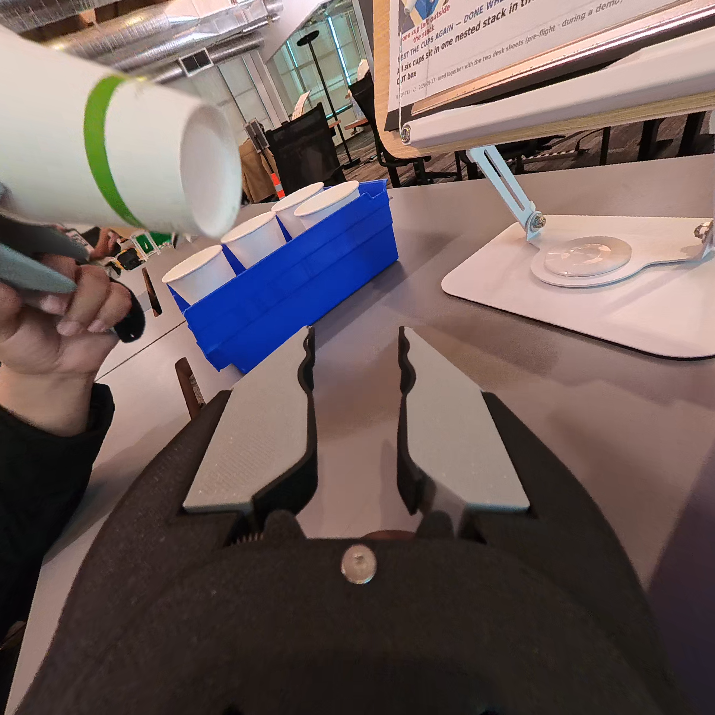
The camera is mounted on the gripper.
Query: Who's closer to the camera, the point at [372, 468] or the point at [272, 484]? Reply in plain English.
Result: Of the point at [372, 468] and the point at [272, 484], the lower depth value goes to the point at [272, 484].
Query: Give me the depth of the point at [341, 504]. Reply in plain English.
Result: Along the camera's viewing axis, the point at [341, 504] is 200 mm out.
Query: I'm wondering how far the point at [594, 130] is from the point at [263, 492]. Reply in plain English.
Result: The Euclidean distance from the point at [263, 492] to the point at [594, 130] measures 3602 mm.
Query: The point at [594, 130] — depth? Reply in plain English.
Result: The distance between the lens and the point at [594, 130] is 2442 mm.
